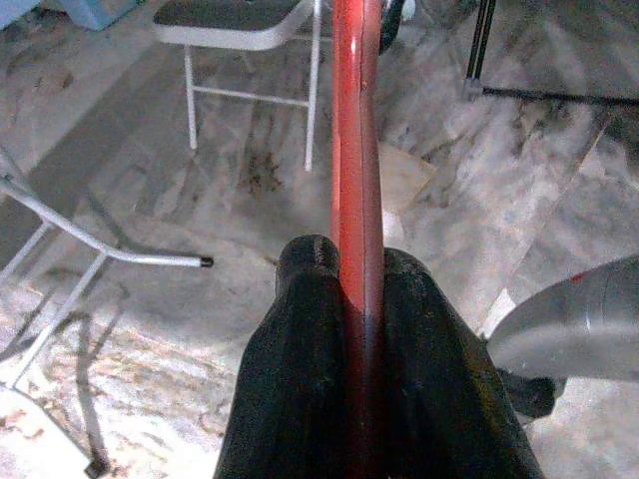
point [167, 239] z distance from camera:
1087 millimeters
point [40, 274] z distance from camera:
1082 millimeters
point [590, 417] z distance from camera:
779 millimeters
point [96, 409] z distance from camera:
864 millimeters
